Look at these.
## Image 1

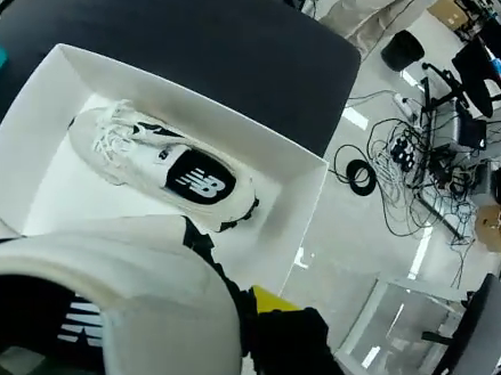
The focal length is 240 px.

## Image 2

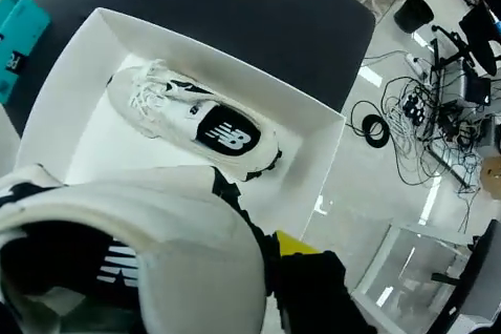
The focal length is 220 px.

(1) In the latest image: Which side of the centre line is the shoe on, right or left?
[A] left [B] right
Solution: A
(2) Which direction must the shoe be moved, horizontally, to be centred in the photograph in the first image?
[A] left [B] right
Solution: B
